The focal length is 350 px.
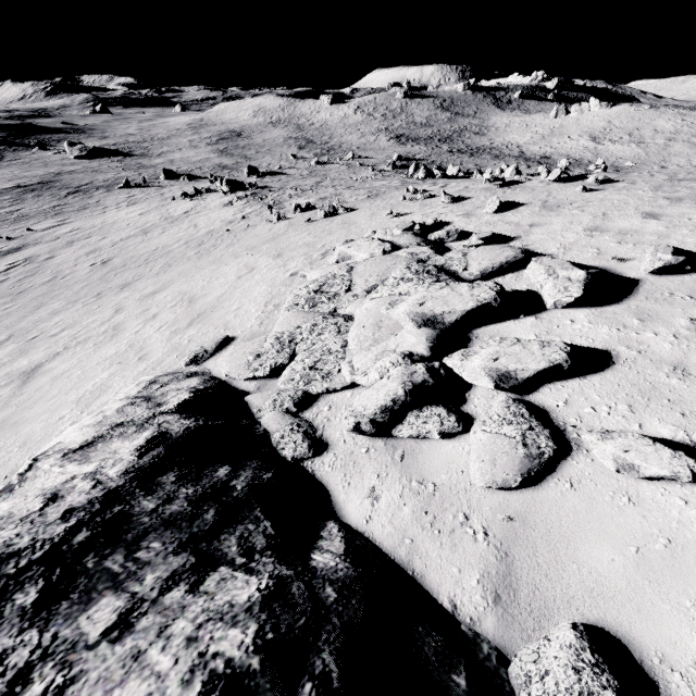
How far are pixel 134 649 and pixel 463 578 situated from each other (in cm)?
225

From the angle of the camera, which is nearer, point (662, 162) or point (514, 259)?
point (514, 259)

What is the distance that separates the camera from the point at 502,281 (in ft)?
20.1

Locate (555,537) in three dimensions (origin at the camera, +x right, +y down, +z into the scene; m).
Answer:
(1.61, 1.48, 2.71)

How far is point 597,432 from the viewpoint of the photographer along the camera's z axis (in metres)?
3.11

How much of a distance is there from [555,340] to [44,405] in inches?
376

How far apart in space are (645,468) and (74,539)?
4554mm

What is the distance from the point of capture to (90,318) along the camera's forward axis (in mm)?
10938

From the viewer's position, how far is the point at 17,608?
2.25 m

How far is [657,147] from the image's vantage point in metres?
49.3

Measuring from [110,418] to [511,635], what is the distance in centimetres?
484

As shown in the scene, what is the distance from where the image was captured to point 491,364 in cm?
399

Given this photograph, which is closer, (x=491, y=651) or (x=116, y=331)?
(x=491, y=651)

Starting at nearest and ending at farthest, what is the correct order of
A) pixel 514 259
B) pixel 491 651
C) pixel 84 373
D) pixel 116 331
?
1. pixel 491 651
2. pixel 514 259
3. pixel 84 373
4. pixel 116 331

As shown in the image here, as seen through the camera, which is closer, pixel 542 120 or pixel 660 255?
pixel 660 255

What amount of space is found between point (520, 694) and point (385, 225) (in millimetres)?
11056

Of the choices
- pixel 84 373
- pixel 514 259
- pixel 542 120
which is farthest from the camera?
pixel 542 120

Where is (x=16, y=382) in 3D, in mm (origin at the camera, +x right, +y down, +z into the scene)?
(-8059, 834, 8469)

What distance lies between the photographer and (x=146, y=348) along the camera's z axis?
830cm

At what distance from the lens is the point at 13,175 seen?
156 ft

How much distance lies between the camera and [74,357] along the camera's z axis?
8.89 meters

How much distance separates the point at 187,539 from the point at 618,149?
233ft

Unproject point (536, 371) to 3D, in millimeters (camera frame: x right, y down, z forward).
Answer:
(2077, 257, 3830)
